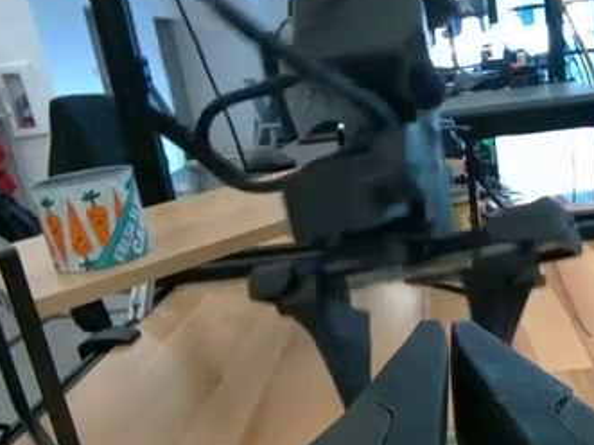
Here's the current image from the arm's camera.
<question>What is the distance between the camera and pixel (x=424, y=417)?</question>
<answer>Somewhere near 67 millimeters.</answer>
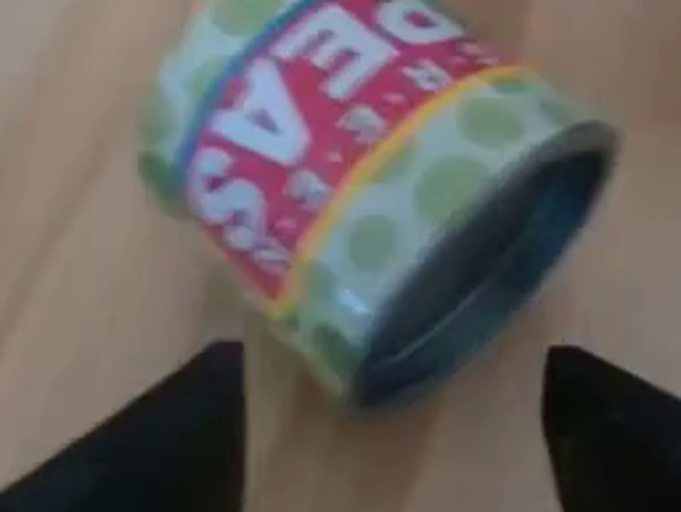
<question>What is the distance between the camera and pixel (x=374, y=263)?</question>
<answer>Somewhere near 120 millimeters.</answer>
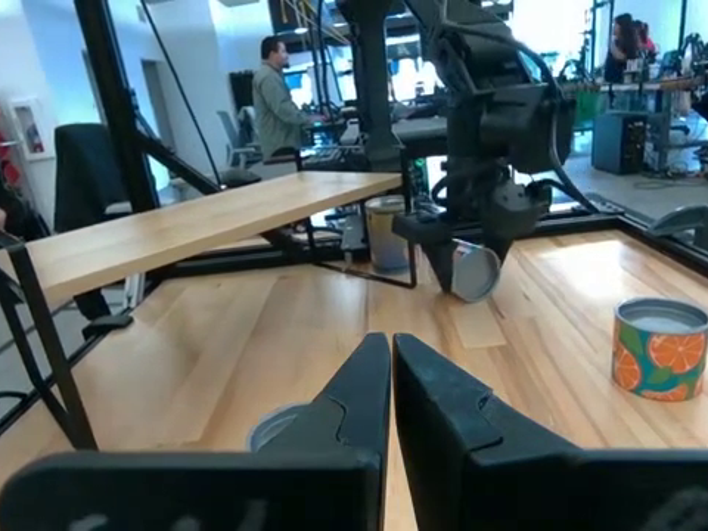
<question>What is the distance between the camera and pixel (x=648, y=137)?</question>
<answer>Somewhere near 4670 millimeters.</answer>
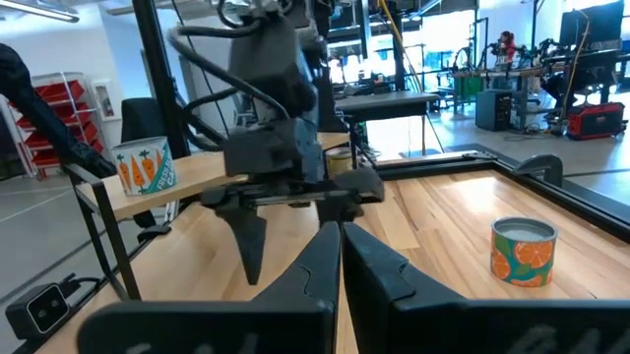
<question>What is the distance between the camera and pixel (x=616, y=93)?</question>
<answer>Somewhere near 4135 millimeters.</answer>
